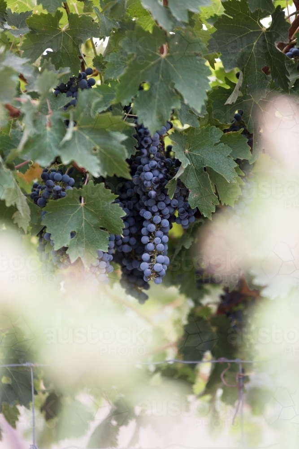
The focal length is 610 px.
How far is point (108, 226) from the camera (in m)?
0.86
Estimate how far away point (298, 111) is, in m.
0.92
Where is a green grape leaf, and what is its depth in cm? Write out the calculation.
Position in the image: (172, 71)
Opposite edges: (146, 125), (179, 31)
Apparent span = √((179 - 146)² + (125 - 31)²) = 100 px
Physical span ≈ 13.2 cm
Depth = focal length · physical span / apparent span = 610 · 13.2 / 100 = 80.5 cm
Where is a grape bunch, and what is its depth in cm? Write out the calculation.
Position in the image: (149, 211)
Opposite edges: (140, 301), (162, 126)
Apparent span = √((162 - 140)² + (301 - 126)²) = 176 px
Physical span ≈ 26.2 cm
Depth = focal length · physical span / apparent span = 610 · 26.2 / 176 = 90.8 cm
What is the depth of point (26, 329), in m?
1.07
